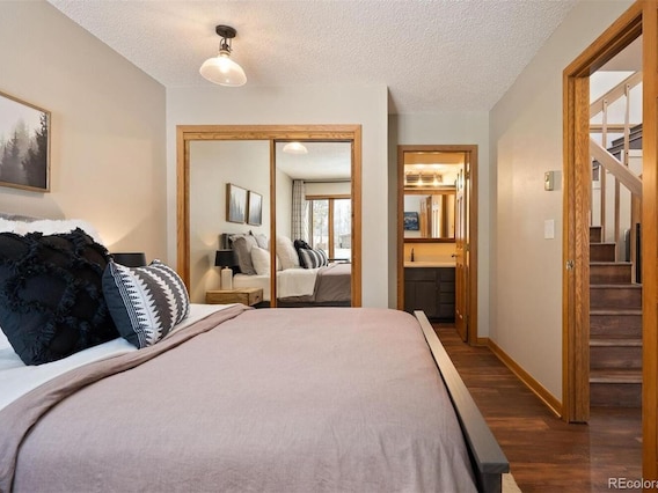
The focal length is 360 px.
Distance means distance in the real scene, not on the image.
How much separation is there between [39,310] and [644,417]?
2310 mm

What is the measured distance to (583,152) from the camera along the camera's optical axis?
2.26 m

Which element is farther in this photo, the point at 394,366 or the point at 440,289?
the point at 440,289

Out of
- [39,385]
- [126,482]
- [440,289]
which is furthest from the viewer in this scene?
[440,289]

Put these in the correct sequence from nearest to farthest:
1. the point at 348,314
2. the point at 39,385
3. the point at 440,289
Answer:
the point at 39,385 < the point at 348,314 < the point at 440,289

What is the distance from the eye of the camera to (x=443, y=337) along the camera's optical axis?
14.2 ft

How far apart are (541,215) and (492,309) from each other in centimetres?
148

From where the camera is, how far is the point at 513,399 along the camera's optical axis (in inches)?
102

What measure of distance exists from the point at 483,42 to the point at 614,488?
2.67 m

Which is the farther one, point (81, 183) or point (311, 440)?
point (81, 183)

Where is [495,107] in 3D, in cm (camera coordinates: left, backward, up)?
(-166, -373, 140)

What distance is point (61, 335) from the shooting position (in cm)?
114

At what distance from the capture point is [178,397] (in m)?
0.86

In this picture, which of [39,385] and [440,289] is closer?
[39,385]

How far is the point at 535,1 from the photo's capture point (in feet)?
7.11

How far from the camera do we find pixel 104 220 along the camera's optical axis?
251 cm

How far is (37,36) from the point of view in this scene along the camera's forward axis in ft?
6.54

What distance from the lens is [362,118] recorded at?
10.7ft

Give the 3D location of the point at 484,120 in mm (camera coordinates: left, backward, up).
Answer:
(-1644, -3941, 1332)

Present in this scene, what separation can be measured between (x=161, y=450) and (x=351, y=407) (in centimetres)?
42

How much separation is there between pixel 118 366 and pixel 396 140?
3559 mm

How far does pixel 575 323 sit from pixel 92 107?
339 cm

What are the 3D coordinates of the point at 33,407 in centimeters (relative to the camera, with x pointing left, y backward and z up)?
(66, -78, -36)
